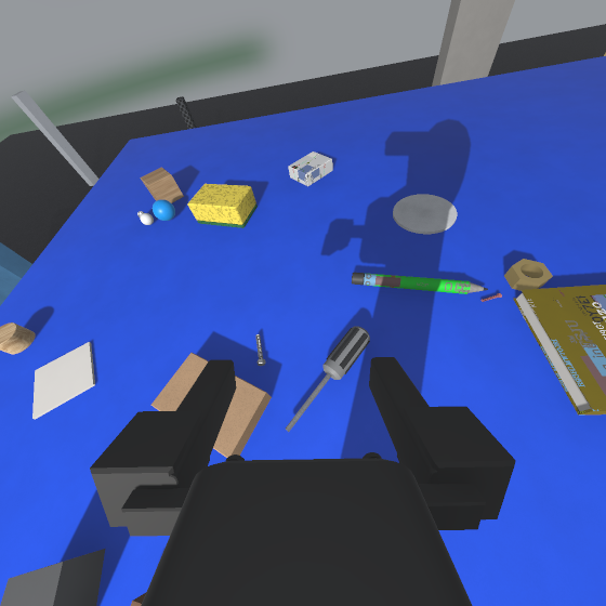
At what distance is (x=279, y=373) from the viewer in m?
0.262

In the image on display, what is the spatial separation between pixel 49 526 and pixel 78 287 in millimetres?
298

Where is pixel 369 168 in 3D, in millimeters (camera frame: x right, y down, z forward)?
(121, -245, 455)

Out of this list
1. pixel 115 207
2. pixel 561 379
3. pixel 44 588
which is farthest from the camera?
pixel 115 207

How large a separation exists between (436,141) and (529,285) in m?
0.356

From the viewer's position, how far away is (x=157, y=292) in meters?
0.351

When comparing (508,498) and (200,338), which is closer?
(508,498)

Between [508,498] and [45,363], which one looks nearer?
[508,498]

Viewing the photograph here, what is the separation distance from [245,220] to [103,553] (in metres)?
0.395

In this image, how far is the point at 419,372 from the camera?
24.4 centimetres

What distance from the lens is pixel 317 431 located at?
227 mm

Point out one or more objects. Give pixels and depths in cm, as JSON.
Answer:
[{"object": "block", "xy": [58, 583], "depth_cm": 16.5}, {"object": "marker", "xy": [416, 282], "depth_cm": 28.7}, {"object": "coaster", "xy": [424, 213], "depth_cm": 36.3}, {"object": "nut", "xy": [530, 271], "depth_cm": 28.2}, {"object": "box", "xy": [237, 416], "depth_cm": 22.3}, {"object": "bolt", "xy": [260, 354], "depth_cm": 27.1}]

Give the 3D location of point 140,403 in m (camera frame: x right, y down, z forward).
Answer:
(-0.172, 0.106, 0.265)

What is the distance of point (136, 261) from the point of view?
39.6 centimetres

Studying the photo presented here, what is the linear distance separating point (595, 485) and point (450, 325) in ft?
0.490

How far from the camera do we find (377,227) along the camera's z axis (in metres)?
0.365

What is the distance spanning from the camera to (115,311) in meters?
0.343

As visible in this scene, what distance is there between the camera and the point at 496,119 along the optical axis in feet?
1.611
